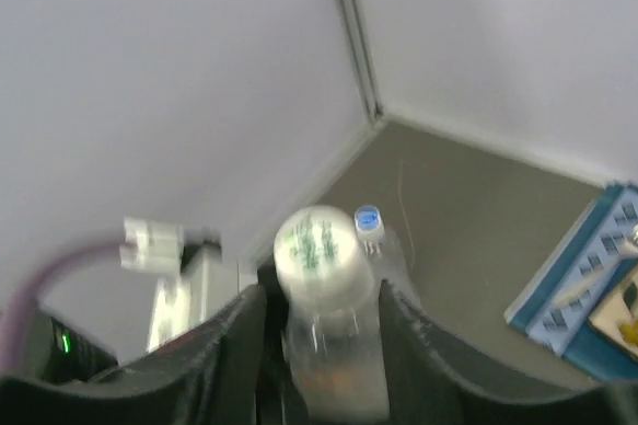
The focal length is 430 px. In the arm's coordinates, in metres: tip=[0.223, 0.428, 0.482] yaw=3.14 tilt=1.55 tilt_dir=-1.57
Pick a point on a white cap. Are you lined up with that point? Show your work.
White cap: at (324, 267)
Spot straight below the gripper: (321, 290)
Error right in the picture ≈ 0.004 m
Error up in the picture ≈ 0.001 m
Picture right, in the arm's axes = (cos(yaw), sin(yaw)) = (cos(3.14), sin(3.14)) = (-1.000, 0.002)
Picture up, in the arm's axes = (-sin(yaw), cos(yaw)) = (-0.002, -1.000)
Move = error right · picture right + error up · picture up = 0.004 · (-1.000, 0.002) + 0.001 · (-0.002, -1.000) = (-0.004, -0.001) m
Goal = tip + move = (0.223, 0.428) + (-0.004, -0.001) = (0.219, 0.427) m
Distance to move = √((-0.004)² + (-0.001)²) = 0.004 m
Lined up (within 0.02 m)? 0.004 < 0.02, so yes
